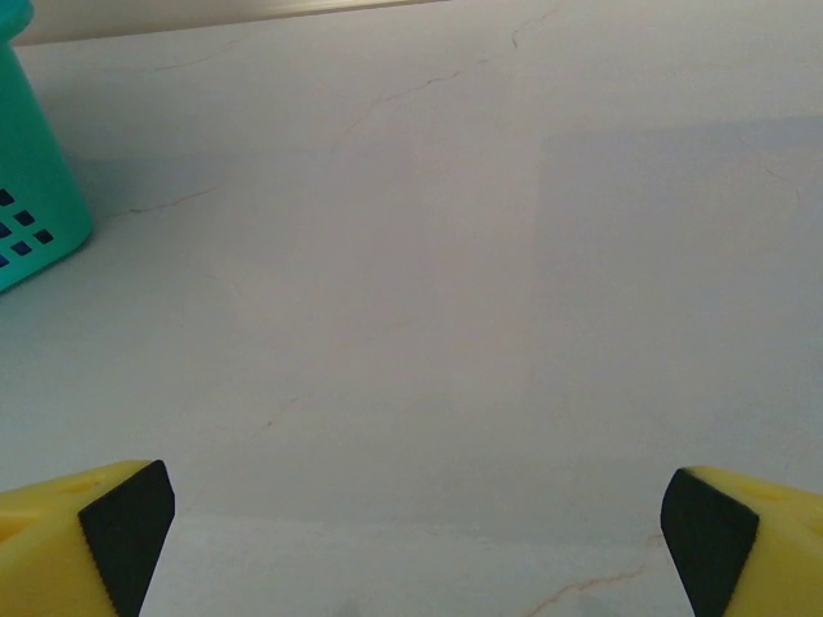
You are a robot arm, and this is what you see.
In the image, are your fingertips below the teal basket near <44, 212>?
yes
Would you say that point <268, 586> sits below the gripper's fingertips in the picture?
yes
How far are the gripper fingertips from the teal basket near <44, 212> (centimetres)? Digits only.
22.8
